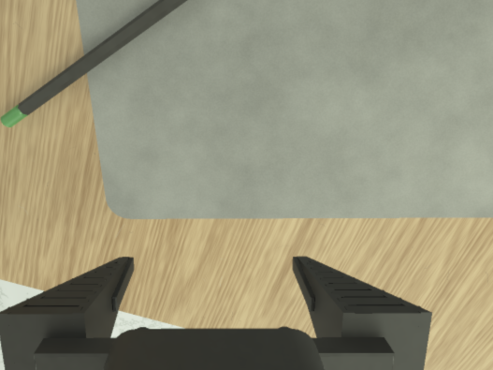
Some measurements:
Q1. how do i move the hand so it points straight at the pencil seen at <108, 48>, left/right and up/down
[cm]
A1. left 5.4 cm; up 8.6 cm

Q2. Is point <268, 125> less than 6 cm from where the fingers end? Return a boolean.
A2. false

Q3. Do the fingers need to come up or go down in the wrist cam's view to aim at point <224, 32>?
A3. up

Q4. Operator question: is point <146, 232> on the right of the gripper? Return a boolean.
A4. false

